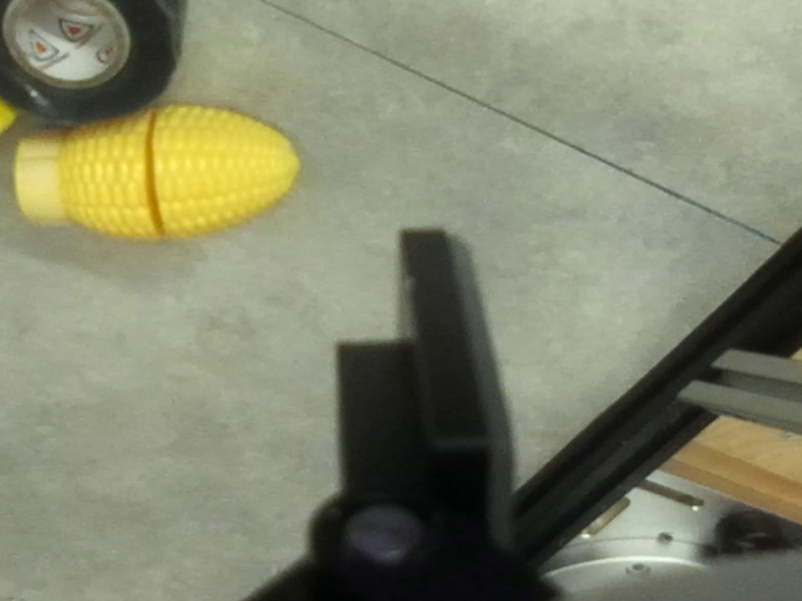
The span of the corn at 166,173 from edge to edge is 4 centimetres.
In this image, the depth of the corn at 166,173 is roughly 37 centimetres.
